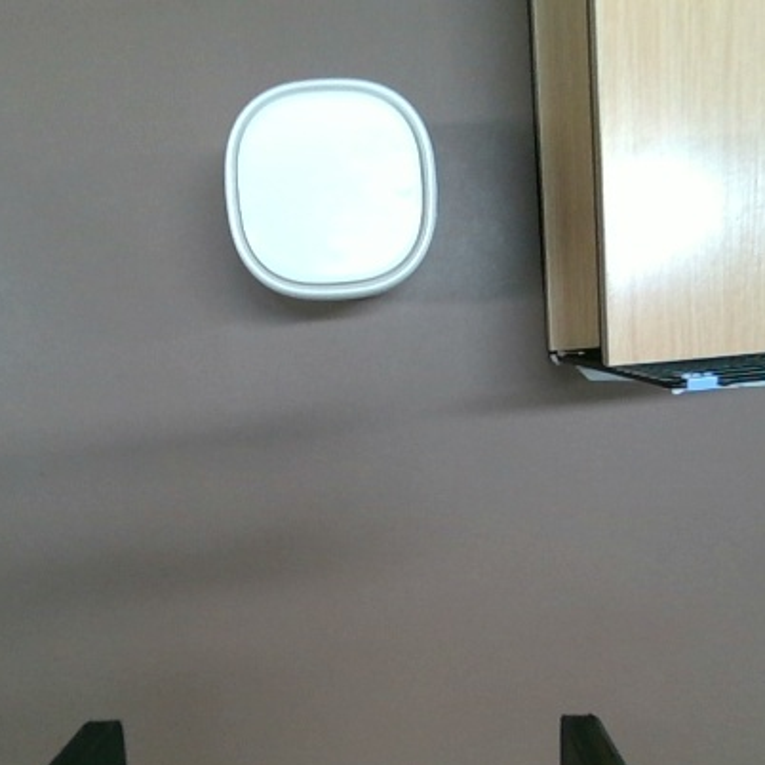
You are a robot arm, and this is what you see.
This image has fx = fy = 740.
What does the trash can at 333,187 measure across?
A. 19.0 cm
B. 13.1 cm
B.
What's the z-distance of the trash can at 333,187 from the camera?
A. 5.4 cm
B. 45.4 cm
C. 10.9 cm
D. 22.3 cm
B.
